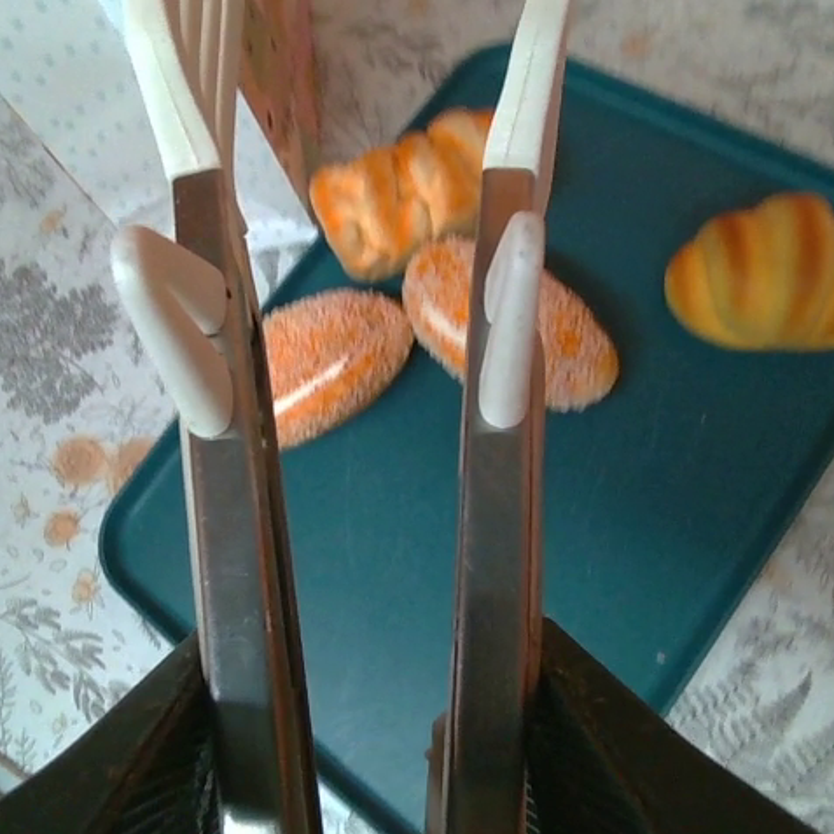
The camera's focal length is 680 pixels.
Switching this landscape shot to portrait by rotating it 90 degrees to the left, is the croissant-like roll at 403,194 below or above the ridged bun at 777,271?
below

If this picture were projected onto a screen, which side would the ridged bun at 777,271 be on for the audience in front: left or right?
right

